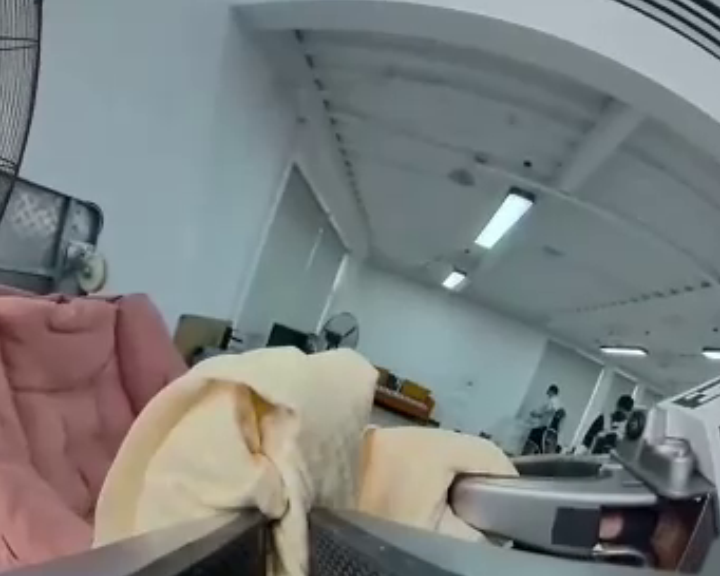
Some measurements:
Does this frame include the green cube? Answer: No.
